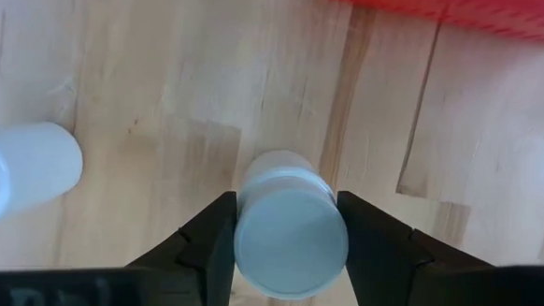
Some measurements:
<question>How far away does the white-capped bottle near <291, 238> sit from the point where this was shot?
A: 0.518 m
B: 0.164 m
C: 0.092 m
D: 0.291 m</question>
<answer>C</answer>
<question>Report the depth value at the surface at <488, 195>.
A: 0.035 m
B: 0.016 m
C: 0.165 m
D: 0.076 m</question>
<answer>C</answer>
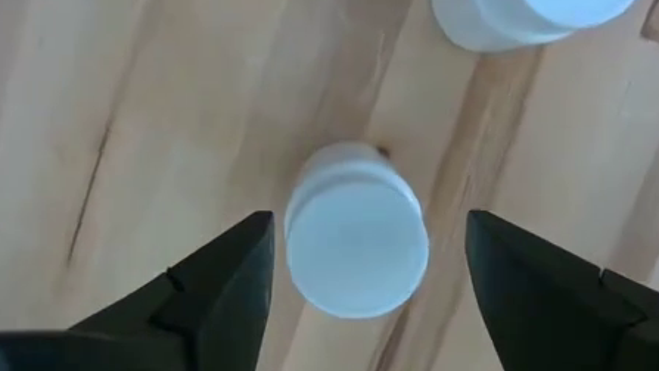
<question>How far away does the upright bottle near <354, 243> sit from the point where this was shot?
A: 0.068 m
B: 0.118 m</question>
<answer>B</answer>
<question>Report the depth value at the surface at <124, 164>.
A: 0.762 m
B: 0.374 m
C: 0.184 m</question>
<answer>C</answer>
